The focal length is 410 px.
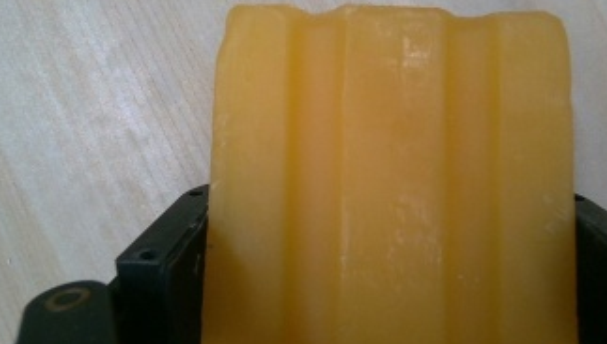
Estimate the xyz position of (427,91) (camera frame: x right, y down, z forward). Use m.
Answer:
(0.023, -0.015, 0.074)

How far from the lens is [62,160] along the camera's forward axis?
11.5cm

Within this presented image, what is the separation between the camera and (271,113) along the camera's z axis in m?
0.076

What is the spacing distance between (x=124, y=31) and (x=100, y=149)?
0.110 feet

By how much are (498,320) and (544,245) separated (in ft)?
0.053

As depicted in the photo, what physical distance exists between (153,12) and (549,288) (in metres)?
0.118

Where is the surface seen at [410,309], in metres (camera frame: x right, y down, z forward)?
(0.019, 0.025, 0.071)

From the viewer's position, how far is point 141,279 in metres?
0.066

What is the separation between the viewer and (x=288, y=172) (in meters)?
0.076

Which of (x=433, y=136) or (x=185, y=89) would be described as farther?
(x=185, y=89)

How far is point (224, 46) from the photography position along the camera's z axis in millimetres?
80

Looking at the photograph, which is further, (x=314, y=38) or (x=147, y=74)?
(x=147, y=74)

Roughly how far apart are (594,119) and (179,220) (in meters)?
0.112

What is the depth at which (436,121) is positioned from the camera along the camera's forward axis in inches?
2.88

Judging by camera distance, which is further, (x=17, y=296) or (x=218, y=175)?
(x=17, y=296)

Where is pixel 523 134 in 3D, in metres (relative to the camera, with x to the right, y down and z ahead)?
(0.041, -0.007, 0.072)

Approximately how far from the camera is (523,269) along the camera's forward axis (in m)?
0.071

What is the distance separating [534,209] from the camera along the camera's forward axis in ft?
0.235

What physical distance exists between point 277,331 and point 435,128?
0.047 m

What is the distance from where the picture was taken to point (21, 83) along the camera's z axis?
0.118 meters

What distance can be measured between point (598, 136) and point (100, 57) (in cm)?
14.1
